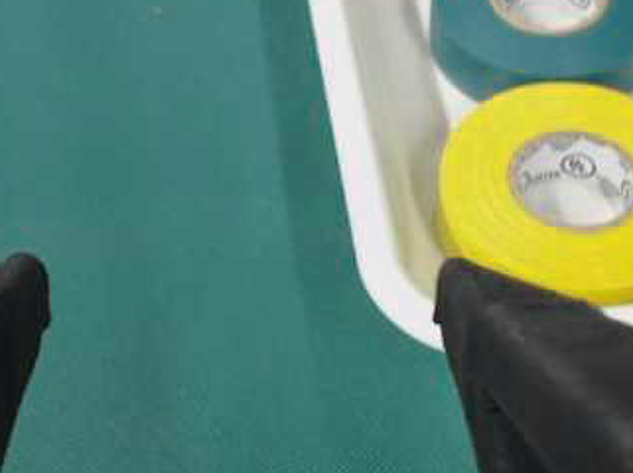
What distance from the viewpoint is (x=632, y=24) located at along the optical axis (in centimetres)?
39.3

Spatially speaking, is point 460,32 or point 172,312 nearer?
point 172,312

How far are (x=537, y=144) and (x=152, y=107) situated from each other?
122 mm

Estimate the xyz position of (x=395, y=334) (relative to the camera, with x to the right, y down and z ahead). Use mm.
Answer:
(22, 27, 351)

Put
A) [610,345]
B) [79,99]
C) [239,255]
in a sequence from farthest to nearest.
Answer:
[79,99], [239,255], [610,345]

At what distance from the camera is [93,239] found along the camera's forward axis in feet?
1.218

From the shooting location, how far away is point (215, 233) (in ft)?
1.224

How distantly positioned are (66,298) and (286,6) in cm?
13.6

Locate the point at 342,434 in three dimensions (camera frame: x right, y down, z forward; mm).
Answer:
(7, 51, 331)

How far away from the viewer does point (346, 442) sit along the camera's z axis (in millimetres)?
330

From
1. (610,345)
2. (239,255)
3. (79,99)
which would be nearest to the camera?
(610,345)

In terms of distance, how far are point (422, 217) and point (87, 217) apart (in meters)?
0.098

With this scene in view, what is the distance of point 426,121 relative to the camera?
0.398 m

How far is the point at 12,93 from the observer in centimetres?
40.8

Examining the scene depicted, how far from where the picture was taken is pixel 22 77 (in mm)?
413

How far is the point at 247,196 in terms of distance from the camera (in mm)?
382

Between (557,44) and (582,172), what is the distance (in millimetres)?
42

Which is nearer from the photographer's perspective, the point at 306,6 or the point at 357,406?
the point at 357,406

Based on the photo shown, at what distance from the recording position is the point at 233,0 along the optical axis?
17.18 inches

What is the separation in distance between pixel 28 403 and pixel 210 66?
0.134 meters

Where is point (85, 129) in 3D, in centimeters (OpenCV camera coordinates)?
(-7.2, -3.4, 39.9)

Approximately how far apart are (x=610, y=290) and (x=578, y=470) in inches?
9.09
